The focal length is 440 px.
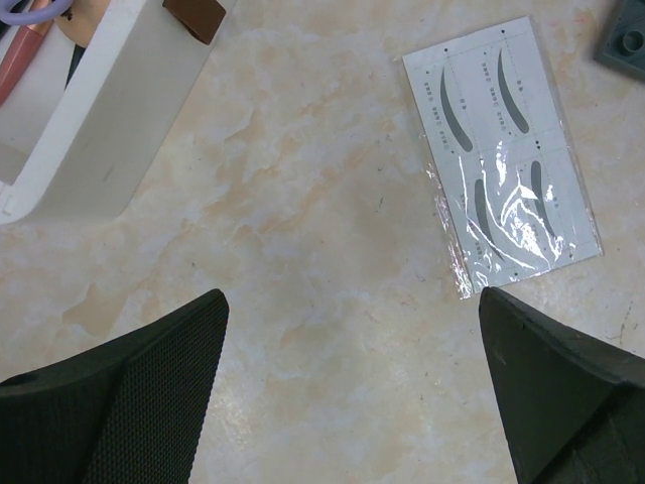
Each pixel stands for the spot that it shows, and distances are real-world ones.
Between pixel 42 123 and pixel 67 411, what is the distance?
25.4cm

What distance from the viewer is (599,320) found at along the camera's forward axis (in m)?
0.26

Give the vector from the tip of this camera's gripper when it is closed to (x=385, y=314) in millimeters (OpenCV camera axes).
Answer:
(29, 25, 120)

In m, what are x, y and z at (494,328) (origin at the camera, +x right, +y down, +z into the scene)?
(0.053, 0.026, 0.130)

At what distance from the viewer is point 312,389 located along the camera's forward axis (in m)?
0.27

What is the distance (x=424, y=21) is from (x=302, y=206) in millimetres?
134

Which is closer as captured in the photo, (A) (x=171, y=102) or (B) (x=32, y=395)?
(B) (x=32, y=395)

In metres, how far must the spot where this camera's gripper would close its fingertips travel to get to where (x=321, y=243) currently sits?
0.12

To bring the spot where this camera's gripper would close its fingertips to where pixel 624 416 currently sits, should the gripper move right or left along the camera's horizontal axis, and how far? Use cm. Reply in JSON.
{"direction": "right", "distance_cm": 3.8}

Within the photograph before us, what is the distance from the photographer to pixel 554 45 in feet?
0.83

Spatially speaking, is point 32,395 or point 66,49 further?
point 66,49

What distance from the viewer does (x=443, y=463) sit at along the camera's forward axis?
0.27 m

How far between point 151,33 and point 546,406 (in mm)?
220

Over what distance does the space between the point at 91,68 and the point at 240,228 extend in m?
0.11

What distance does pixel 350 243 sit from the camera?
268mm

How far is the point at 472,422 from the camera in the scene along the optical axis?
26.8cm

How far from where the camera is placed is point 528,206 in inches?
10.16

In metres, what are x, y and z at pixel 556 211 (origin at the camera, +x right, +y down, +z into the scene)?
(0.144, -0.019, 0.257)

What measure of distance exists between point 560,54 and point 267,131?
0.18 metres

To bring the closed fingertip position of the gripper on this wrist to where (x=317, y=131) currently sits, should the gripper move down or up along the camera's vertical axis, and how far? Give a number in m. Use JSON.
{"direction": "up", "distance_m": 0.087}

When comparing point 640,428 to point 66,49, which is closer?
point 640,428

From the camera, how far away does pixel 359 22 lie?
262mm

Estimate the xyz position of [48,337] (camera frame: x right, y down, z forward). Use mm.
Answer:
(-172, 60, 284)

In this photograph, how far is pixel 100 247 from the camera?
0.28m

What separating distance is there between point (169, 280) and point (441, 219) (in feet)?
0.57
